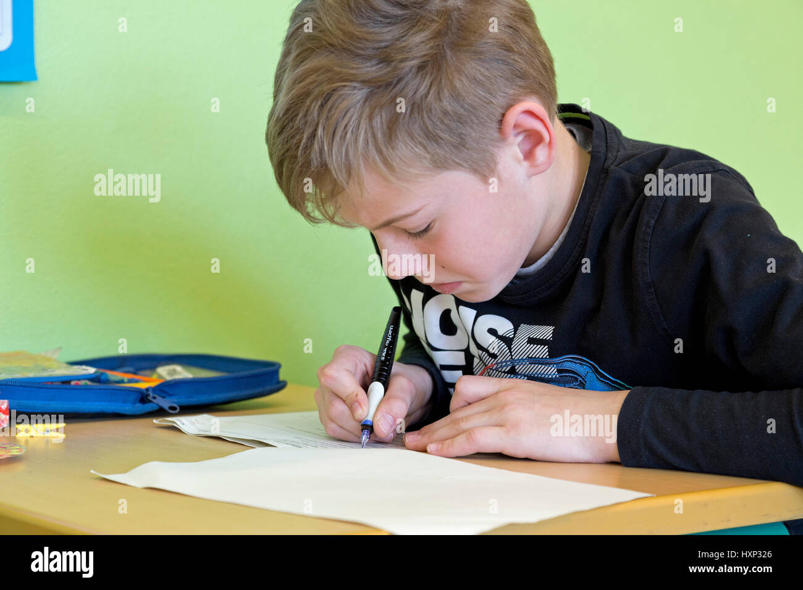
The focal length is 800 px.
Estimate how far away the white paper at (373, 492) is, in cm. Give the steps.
Edges: (99, 475), (646, 496)
Real span ≈ 38.9 cm
Span in pixels = √((646 − 99)² + (496 − 475)²) = 547 px
Depth = focal length × real span / span in pixels = 800 × 38.9 / 547 = 56.9 cm
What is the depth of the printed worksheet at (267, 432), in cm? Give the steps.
Edges: (155, 420), (356, 446)
Real span ≈ 22.3 cm
Span in pixels = √((356 − 155)² + (446 − 420)²) = 203 px
Depth = focal length × real span / span in pixels = 800 × 22.3 / 203 = 87.9 cm
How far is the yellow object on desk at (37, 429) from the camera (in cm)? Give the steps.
Edges: (15, 430), (63, 430)
Real span ≈ 5.2 cm
Span in pixels = 63 − 15 = 48 px
Depth = focal length × real span / span in pixels = 800 × 5.2 / 48 = 86.7 cm
